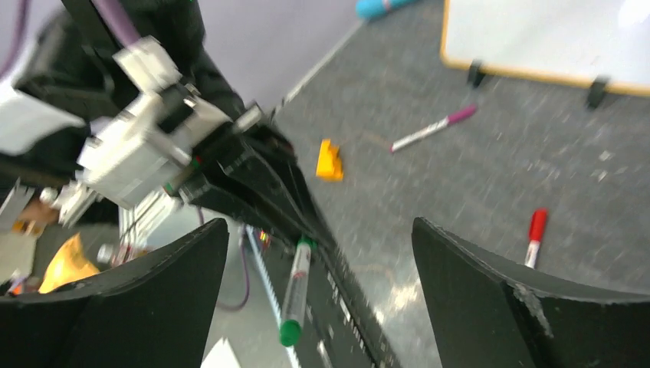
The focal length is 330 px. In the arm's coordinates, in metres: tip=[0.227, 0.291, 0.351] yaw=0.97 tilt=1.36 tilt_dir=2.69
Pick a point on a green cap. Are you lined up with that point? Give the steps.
Green cap: at (290, 327)
Spot straight below the gripper: (479, 294)
Offset right in the picture ≈ -0.026 m
Offset up in the picture ≈ -0.044 m
Picture right, in the arm's axes = (cos(yaw), sin(yaw)) = (cos(0.97), sin(0.97)) = (0.565, 0.825)
Picture up, in the arm's axes = (-sin(yaw), cos(yaw)) = (-0.825, 0.565)
Move = offset right × picture right + offset up × picture up = -0.026 × (0.565, 0.825) + (-0.044) × (-0.825, 0.565) = (0.022, -0.046) m
Goal = tip + move = (0.227, 0.291) + (0.022, -0.046) = (0.249, 0.245) m
Length of the move = √(0.022² + (-0.046)²) = 0.051 m
Lined up (within 0.02 m)? 0.051 ≥ 0.02, so no
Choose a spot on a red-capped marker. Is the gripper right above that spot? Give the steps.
Red-capped marker: at (538, 222)
Spot straight below the gripper: (479, 294)
Offset right in the picture ≈ 0.082 m
Offset up in the picture ≈ 0.075 m
Picture right, in the arm's axes = (cos(yaw), sin(yaw)) = (cos(0.97), sin(0.97)) = (0.565, 0.825)
Picture up, in the arm's axes = (-sin(yaw), cos(yaw)) = (-0.825, 0.565)
Move = offset right × picture right + offset up × picture up = 0.082 × (0.565, 0.825) + 0.075 × (-0.825, 0.565) = (-0.016, 0.110) m
Goal = tip + move = (0.227, 0.291) + (-0.016, 0.110) = (0.211, 0.401) m
Length of the move = √((-0.016)² + 0.110²) = 0.111 m
Lined up (within 0.02 m)? 0.111 ≥ 0.02, so no
